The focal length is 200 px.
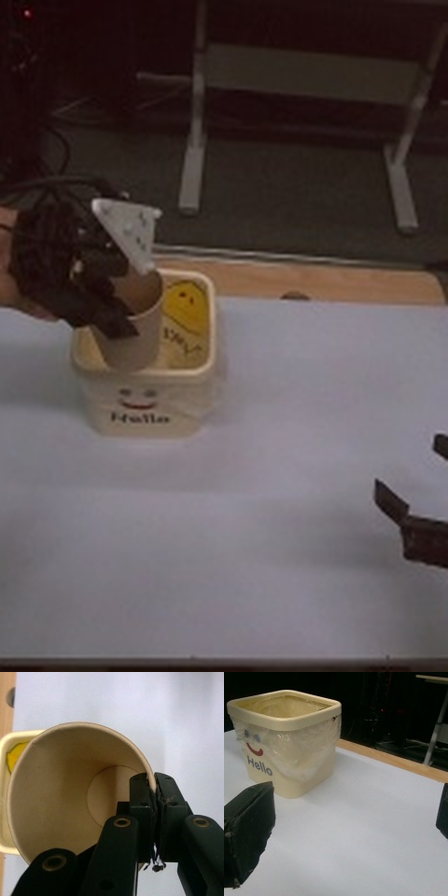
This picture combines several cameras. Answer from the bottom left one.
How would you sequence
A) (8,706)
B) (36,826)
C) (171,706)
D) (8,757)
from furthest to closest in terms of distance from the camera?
(8,706) → (171,706) → (8,757) → (36,826)

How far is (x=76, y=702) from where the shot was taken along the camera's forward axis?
424mm

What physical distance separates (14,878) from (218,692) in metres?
0.54

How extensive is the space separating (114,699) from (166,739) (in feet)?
0.44

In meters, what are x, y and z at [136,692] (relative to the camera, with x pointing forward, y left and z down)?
(0.395, -0.049, -0.181)

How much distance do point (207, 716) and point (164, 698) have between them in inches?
3.45

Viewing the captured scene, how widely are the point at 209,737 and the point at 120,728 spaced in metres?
0.17

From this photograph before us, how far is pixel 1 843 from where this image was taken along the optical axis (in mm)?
269

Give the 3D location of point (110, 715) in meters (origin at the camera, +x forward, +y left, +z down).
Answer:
(0.404, 0.002, -0.136)

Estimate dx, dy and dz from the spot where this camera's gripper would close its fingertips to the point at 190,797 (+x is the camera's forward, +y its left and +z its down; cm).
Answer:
(24.5, -12.2, 1.7)

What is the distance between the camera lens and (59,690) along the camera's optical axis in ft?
1.43

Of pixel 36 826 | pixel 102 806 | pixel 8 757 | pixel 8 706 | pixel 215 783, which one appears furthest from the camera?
pixel 8 706

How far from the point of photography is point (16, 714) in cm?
45.5

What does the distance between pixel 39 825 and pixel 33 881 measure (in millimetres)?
80

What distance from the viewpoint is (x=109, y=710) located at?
15.97 inches

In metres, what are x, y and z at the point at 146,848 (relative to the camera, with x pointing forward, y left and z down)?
(0.079, -0.014, 0.025)

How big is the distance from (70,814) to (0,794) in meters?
0.16

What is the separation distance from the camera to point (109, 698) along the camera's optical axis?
0.41m

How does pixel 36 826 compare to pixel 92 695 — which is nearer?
pixel 36 826

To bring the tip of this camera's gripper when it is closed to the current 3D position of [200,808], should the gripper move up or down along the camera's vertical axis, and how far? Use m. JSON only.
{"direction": "down", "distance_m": 0.037}

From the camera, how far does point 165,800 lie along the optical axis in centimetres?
8.1

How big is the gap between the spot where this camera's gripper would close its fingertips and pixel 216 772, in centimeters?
29.2

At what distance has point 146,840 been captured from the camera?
3.09 inches

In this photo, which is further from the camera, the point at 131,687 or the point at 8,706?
the point at 8,706

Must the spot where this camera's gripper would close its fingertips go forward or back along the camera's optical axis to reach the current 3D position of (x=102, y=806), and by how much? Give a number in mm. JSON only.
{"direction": "forward", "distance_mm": 81}

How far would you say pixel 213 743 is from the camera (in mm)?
353

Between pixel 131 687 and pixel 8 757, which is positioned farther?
pixel 131 687
